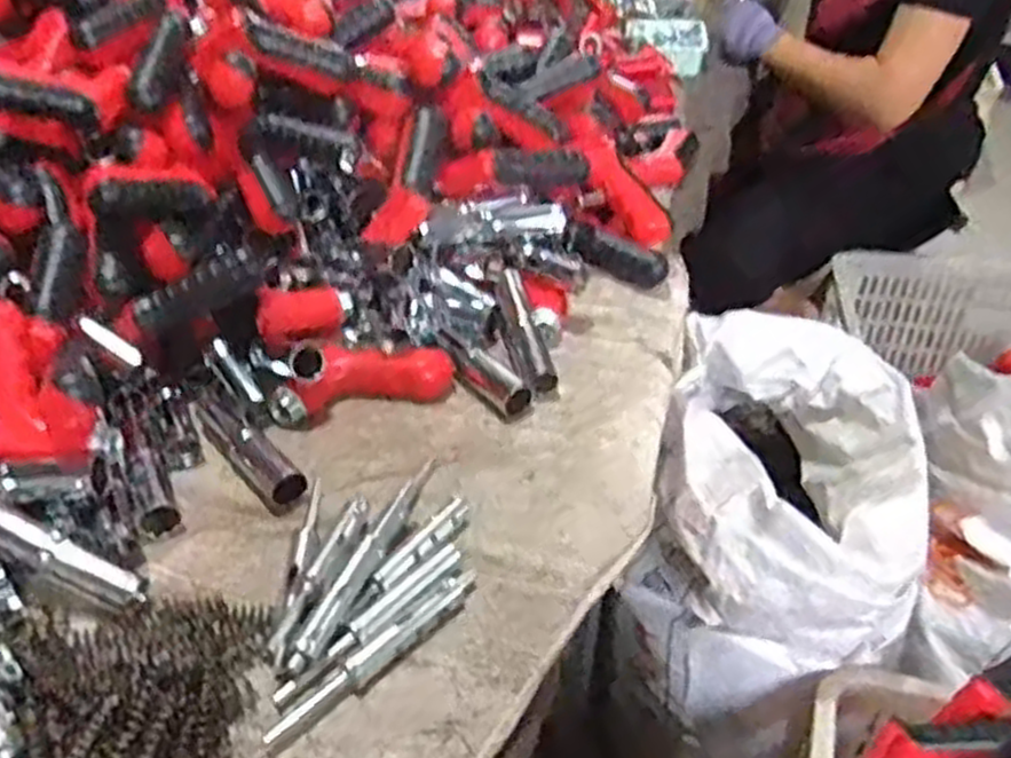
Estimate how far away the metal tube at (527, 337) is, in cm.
74.6
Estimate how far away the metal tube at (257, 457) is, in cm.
65.6
